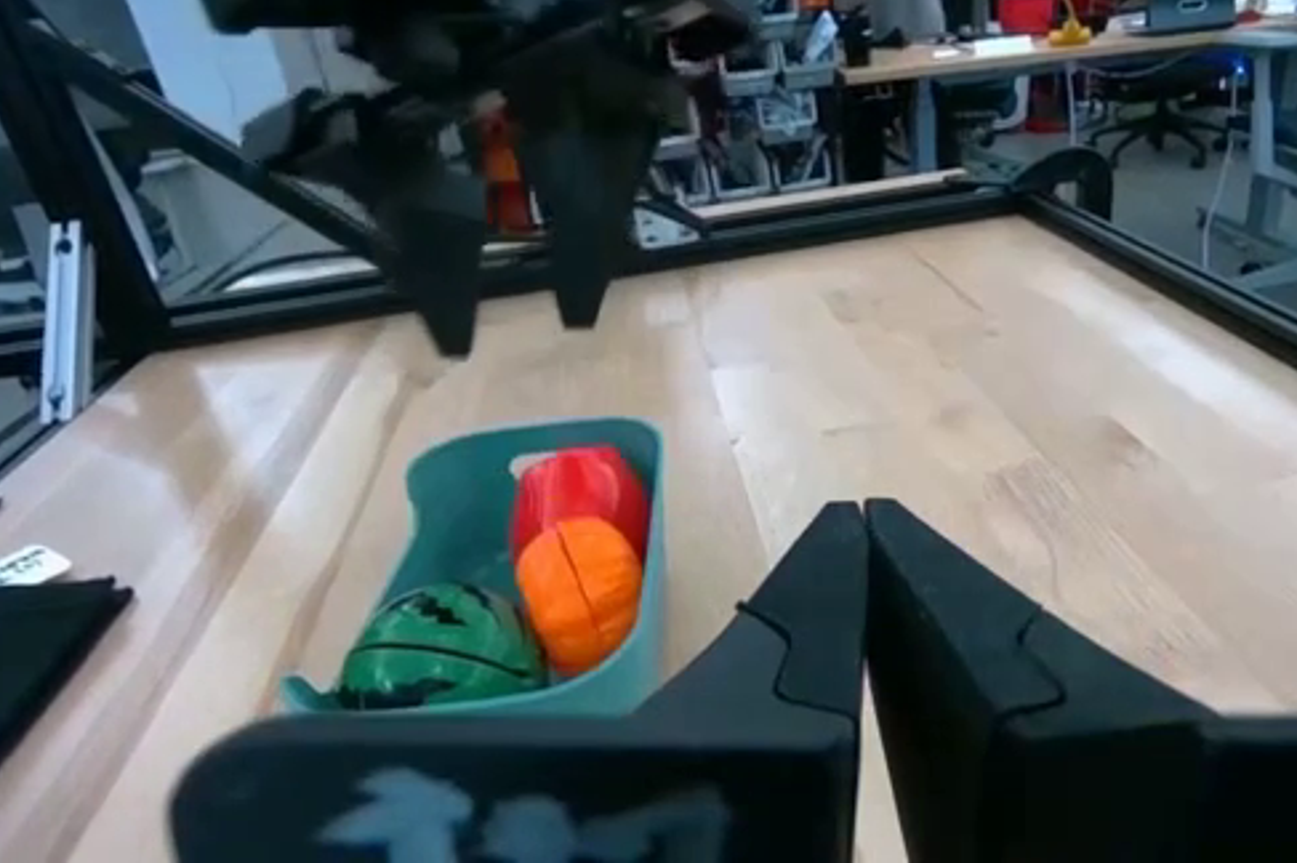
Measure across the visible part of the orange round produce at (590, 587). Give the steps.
Real size: about 3.7 cm
Edge pixels: (528, 617), (637, 566)
Size in the image = sqrt((637 - 528)^2 + (617 - 566)^2) = 120 px
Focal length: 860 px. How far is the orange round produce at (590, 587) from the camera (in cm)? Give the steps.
Distance = focal length * real size / size in the image = 860 * 3.7 / 120 = 26.5 cm
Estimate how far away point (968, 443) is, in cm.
42.2
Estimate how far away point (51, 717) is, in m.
0.32
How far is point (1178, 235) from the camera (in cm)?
284.5
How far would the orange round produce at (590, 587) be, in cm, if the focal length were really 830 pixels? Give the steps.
Distance = focal length * real size / size in the image = 830 * 3.7 / 120 = 25.6 cm
